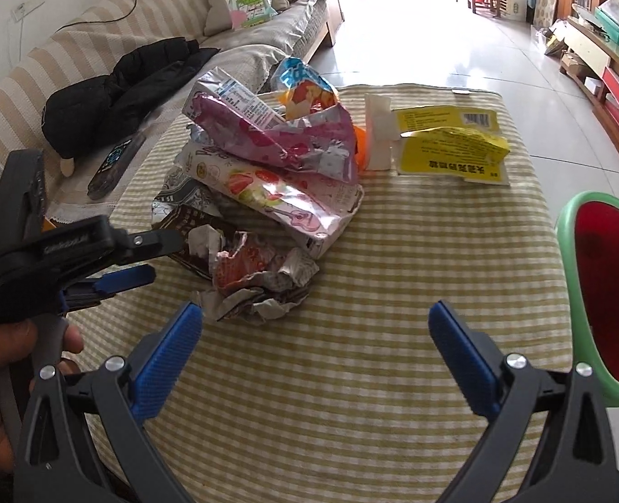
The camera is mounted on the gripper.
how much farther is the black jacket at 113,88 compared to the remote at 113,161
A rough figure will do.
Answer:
~10 cm
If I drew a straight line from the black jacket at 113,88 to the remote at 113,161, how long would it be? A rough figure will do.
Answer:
~36 cm
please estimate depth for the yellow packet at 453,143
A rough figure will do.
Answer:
~21 cm
